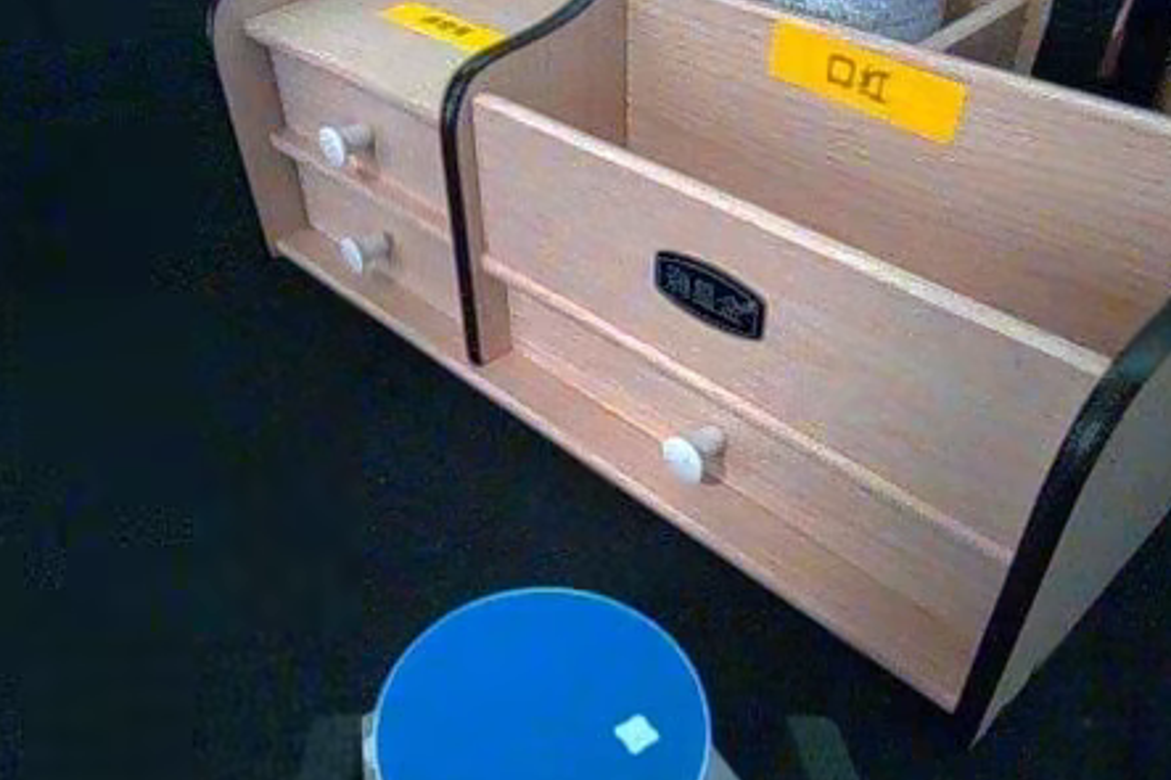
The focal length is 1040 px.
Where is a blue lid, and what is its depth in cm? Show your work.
Location: (540, 736)
Edge pixels: (376, 739), (709, 739)
Apparent size = 709 − 376 = 333 px
Physical size ≈ 5.3 cm
Distance = focal length × physical size / apparent size = 1040 × 5.3 / 333 = 16.6 cm
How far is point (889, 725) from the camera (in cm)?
22.3
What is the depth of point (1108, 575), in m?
0.234
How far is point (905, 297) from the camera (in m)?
0.188
